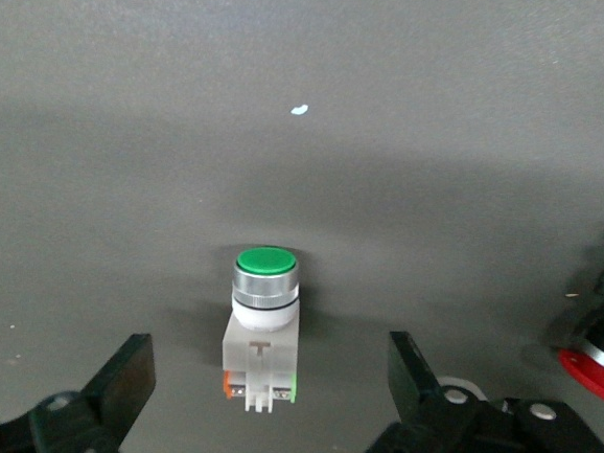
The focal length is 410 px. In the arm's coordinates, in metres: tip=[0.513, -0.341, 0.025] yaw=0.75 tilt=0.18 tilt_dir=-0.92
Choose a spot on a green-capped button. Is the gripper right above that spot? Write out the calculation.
Green-capped button: pixel (264, 317)
Spot straight below the gripper: (272, 359)
Offset right in the image ≈ -0.002 m
Offset up in the image ≈ 0.018 m
Image right, in the arm's axes = (cos(yaw), sin(yaw)) = (cos(0.75), sin(0.75)) = (0.732, 0.682)
Image up, in the arm's axes = (-sin(yaw), cos(yaw)) = (-0.682, 0.732)
Move = offset right · image right + offset up · image up = -0.002 · (0.732, 0.682) + 0.018 · (-0.682, 0.732) = (-0.014, 0.012) m
Target = tip + move = (0.513, -0.341) + (-0.014, 0.012) = (0.499, -0.329) m
Length of the move = √((-0.014)² + 0.012²) = 0.018 m
Lined up (within 0.02 m)? 0.018 < 0.02, so yes
